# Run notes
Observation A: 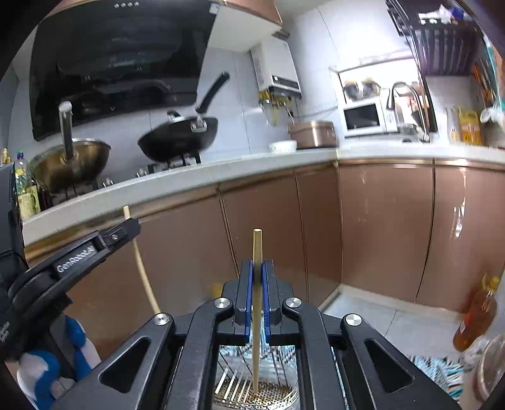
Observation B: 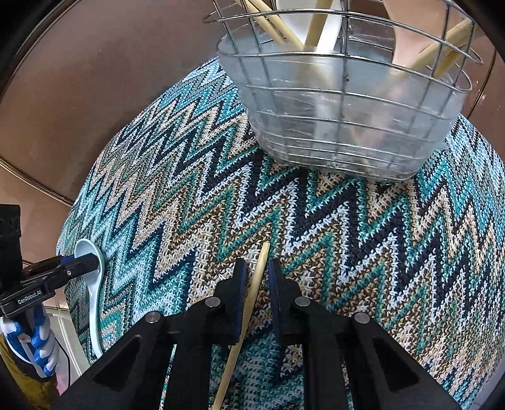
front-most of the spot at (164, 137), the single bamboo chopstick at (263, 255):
single bamboo chopstick at (263, 255)
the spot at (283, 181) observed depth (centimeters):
14
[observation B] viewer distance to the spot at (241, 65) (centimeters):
7
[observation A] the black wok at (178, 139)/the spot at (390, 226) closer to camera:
black wok at (178, 139)
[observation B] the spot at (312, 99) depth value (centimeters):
8
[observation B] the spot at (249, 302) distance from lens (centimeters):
11
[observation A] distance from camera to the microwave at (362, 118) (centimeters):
106
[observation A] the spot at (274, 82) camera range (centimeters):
108
